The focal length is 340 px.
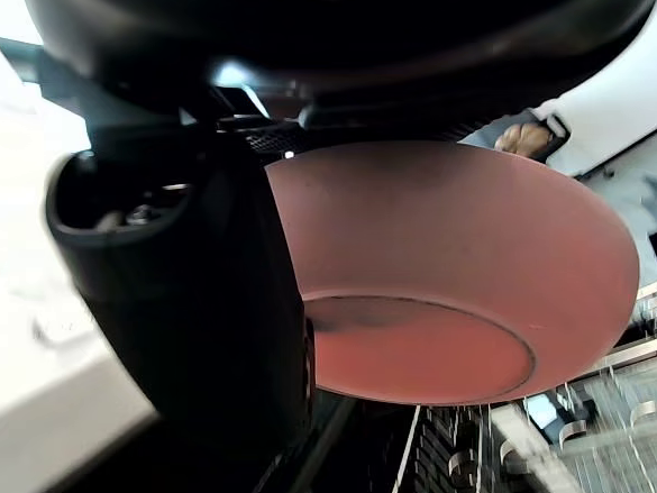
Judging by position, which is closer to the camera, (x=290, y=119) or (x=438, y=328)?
(x=290, y=119)

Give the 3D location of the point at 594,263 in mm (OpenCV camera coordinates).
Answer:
(73, 5, 93)

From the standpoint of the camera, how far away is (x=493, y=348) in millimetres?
144

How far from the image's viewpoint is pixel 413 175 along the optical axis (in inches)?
3.56

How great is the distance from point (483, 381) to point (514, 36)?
15.3 cm

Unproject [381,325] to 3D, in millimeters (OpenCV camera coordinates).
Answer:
(24, 36, 157)

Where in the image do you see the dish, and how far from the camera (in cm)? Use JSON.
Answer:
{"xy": [456, 275], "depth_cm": 8.7}

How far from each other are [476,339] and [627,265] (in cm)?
6.2

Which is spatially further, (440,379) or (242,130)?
(440,379)

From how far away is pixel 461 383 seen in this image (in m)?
0.17

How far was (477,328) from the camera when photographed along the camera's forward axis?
14.0 cm

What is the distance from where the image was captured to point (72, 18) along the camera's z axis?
0.149 feet

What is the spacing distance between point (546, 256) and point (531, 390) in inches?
3.39

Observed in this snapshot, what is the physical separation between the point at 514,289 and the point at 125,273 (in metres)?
0.09

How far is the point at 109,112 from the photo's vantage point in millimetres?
53

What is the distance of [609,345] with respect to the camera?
0.11 metres

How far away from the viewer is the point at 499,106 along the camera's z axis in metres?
0.06

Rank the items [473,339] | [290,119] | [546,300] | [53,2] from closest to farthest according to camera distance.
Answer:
[53,2] → [290,119] → [546,300] → [473,339]
